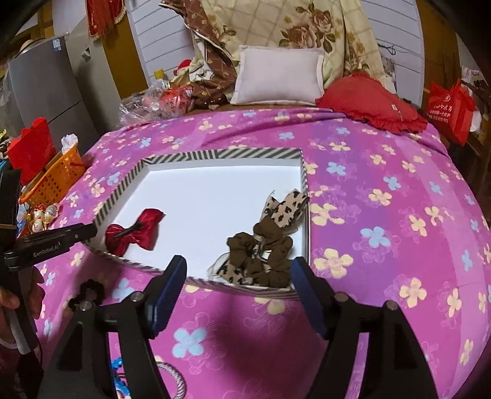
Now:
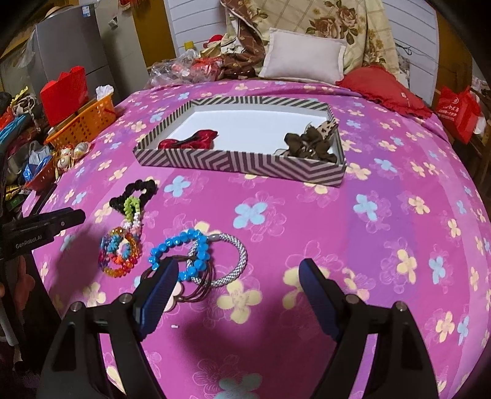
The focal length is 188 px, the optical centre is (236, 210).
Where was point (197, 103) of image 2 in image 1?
[149, 162]
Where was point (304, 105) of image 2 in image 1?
[271, 154]
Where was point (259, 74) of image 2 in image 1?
[231, 101]
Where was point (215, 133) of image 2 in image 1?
[161, 213]
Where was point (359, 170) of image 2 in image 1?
[336, 261]
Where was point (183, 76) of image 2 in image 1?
[153, 111]
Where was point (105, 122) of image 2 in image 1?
[74, 176]
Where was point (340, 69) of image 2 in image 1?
[320, 83]
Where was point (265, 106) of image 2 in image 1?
[222, 161]
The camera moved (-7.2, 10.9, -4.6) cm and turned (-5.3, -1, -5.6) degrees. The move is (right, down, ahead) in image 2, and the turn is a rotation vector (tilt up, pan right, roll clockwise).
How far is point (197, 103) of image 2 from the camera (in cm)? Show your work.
In image 1: (149, 162)
Lens distortion: too large to triangulate
Depth: about 40.5 cm
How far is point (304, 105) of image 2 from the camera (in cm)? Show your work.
In image 1: (271, 154)
Lens distortion: too large to triangulate
Depth: about 33.5 cm
